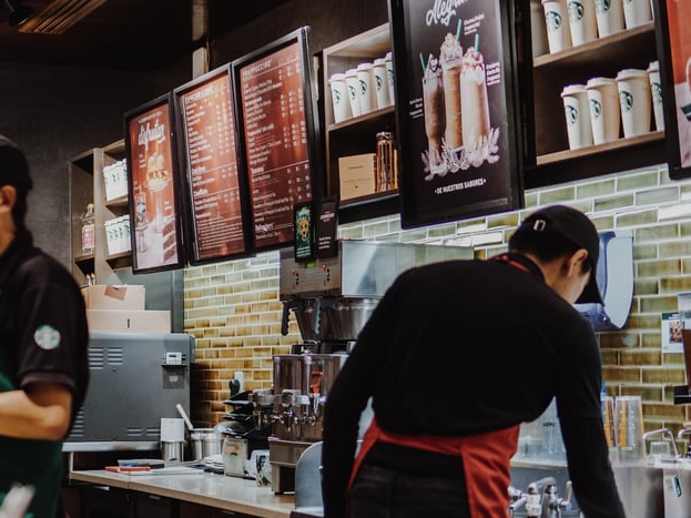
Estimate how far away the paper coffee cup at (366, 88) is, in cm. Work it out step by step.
Opposite edges: (363, 63), (366, 113)
Physical span ≈ 21.5 cm
Span in the image = √((366 - 363)² + (113 - 63)²) = 50 px
Focal length ≈ 1150 px
Depth = focal length · physical span / span in the image = 1150 · 21.5 / 50 = 494.5 cm
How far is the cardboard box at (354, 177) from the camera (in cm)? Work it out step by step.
Opposite edges: (356, 154), (356, 199)
Physical span ≈ 19.3 cm
Span in the image = 199 - 154 = 45 px
Depth = focal length · physical span / span in the image = 1150 · 19.3 / 45 = 493.2 cm
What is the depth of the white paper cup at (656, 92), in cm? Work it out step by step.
Opposite edges: (652, 61), (659, 131)
Physical span ≈ 22.1 cm
Span in the image = √((659 - 652)² + (131 - 61)²) = 70 px
Depth = focal length · physical span / span in the image = 1150 · 22.1 / 70 = 363.1 cm
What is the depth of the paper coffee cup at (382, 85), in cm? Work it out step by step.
Opposite edges: (380, 58), (383, 108)
Physical span ≈ 21.2 cm
Span in the image = √((383 - 380)² + (108 - 58)²) = 50 px
Depth = focal length · physical span / span in the image = 1150 · 21.2 / 50 = 487.6 cm
